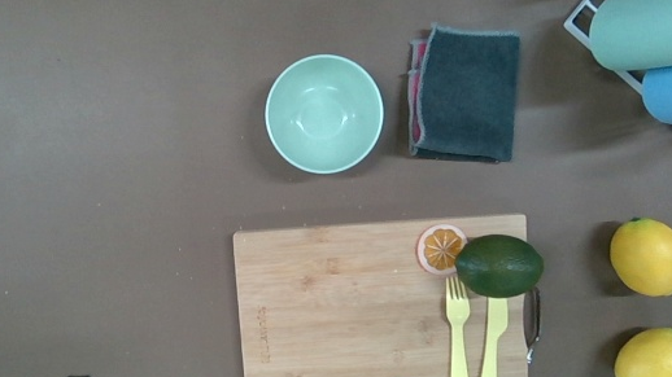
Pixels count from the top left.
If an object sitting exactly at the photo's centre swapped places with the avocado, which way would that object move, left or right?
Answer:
right
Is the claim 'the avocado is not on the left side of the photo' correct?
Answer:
yes
